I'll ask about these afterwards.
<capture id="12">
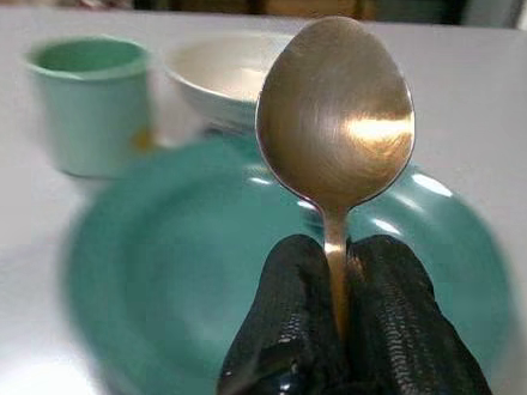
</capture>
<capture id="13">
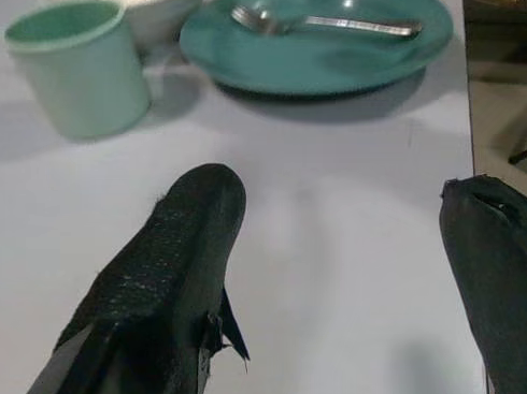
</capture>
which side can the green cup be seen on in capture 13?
Left
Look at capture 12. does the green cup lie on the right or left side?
Left
